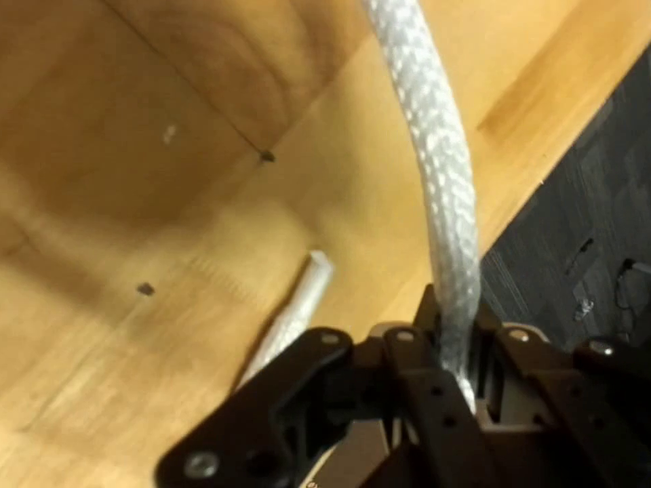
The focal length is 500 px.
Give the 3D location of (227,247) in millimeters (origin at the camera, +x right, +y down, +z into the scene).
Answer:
(-38, 1, 196)

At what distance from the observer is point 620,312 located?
2.539m

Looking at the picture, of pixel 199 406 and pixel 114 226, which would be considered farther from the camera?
pixel 199 406

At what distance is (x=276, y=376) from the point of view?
4.32 inches

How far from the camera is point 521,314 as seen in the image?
2.005 m

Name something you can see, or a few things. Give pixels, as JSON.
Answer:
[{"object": "rope", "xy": [449, 183]}]

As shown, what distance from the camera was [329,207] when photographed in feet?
0.706

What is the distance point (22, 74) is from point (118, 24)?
0.030 metres

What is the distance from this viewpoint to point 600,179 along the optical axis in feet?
6.425

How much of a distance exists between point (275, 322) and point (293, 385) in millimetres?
117

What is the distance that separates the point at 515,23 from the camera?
229mm

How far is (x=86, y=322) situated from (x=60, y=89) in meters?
0.078

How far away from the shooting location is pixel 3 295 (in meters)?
0.161

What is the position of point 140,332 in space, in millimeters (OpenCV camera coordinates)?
(-69, 33, 190)

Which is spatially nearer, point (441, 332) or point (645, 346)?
point (441, 332)

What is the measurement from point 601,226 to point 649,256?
64.0cm

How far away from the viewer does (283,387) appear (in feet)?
0.347

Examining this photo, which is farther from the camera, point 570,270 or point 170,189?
point 570,270
